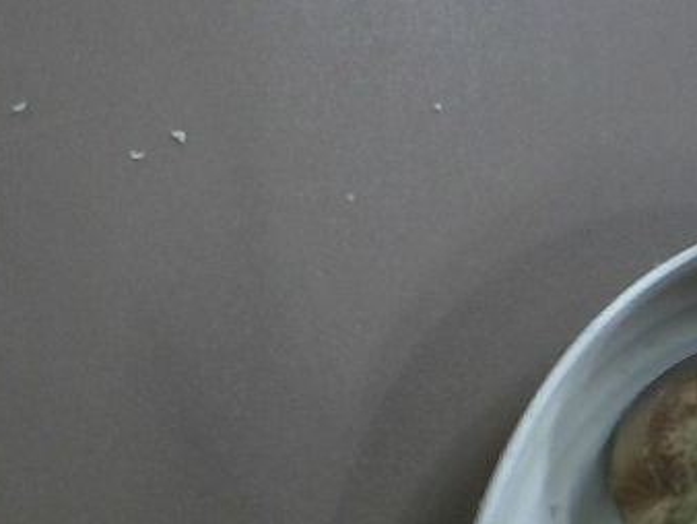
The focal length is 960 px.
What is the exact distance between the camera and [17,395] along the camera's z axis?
0.543 feet

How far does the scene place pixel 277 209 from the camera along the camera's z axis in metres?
0.19

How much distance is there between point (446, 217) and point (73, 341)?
0.08 m

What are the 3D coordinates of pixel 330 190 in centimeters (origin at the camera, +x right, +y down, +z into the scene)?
(-0.3, -1.4, 19.4)

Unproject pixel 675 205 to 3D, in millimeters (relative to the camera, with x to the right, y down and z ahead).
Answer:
(76, -13, 220)

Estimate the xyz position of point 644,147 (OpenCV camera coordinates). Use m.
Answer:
(0.069, -0.027, 0.222)

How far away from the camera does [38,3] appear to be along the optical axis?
18.5cm

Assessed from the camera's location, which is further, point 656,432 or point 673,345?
point 673,345

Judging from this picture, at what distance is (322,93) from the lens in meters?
0.20

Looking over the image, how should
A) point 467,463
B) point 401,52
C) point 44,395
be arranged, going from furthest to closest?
point 401,52, point 467,463, point 44,395

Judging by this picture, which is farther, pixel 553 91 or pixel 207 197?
pixel 553 91

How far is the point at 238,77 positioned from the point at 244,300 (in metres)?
0.05

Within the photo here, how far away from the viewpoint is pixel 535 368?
0.647 ft

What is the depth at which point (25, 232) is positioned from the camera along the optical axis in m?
0.17

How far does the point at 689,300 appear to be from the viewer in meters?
0.20

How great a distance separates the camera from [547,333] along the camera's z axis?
0.20 metres

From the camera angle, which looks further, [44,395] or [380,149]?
[380,149]

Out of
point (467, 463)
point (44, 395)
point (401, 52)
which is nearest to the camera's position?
point (44, 395)

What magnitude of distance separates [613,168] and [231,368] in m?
0.10

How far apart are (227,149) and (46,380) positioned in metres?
0.06

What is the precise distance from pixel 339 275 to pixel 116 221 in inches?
1.70

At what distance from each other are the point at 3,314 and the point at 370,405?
6.8cm

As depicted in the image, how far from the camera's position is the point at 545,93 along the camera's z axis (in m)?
0.22
